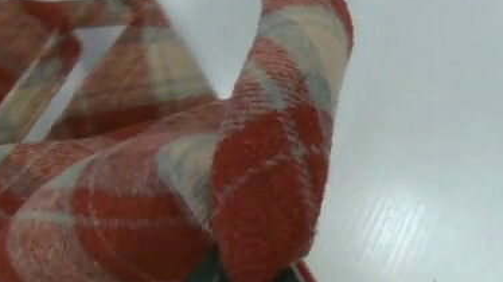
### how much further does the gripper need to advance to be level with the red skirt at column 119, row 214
2.4 centimetres.

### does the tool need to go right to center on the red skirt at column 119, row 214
No.

